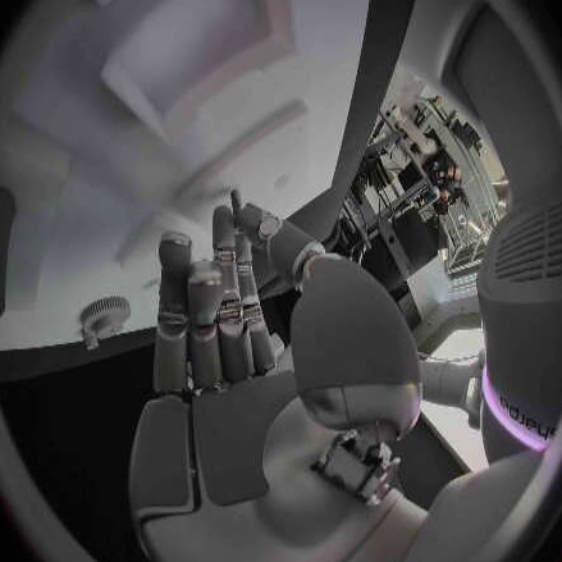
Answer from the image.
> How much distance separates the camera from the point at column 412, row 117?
1491 mm
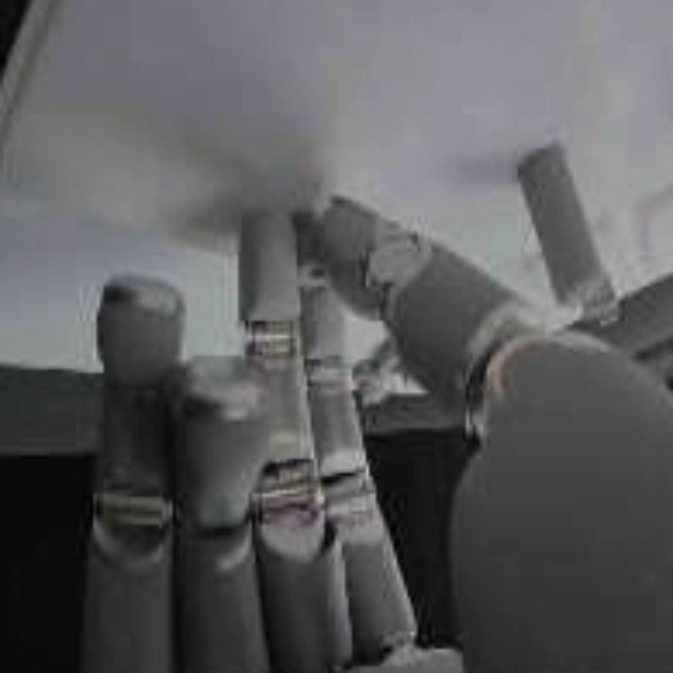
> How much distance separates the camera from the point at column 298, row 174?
115 mm
